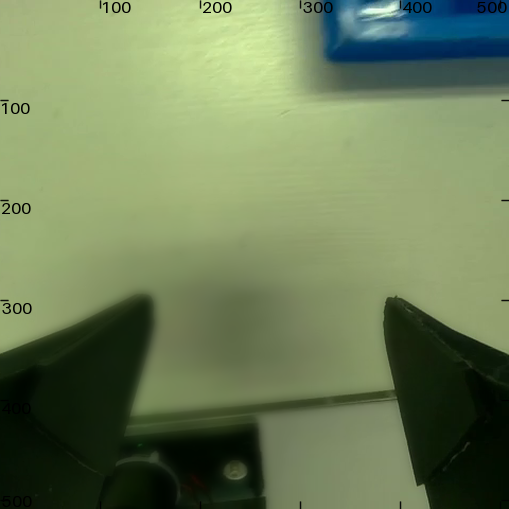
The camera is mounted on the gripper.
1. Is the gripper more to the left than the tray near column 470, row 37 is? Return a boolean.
true
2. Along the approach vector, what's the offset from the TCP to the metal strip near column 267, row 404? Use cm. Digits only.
4.3
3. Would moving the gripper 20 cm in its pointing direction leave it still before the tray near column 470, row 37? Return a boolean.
false
